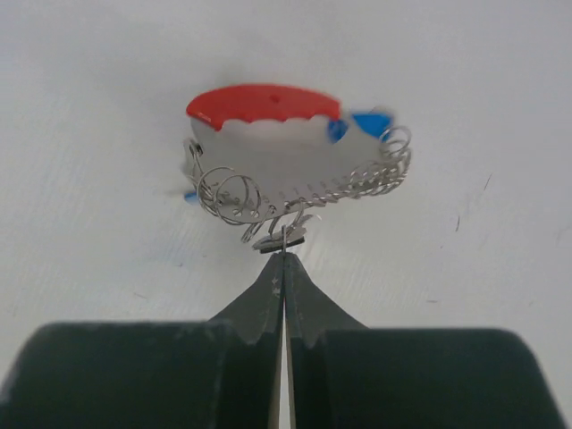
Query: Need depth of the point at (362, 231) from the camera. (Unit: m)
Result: About 0.285m.
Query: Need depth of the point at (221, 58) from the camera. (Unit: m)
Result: About 0.256m.
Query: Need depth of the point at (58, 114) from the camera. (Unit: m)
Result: About 0.239m.
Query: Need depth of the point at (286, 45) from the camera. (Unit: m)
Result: About 0.264m.
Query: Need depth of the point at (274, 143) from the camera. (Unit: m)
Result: About 0.267m.
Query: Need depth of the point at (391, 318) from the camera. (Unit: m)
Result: About 0.296m.
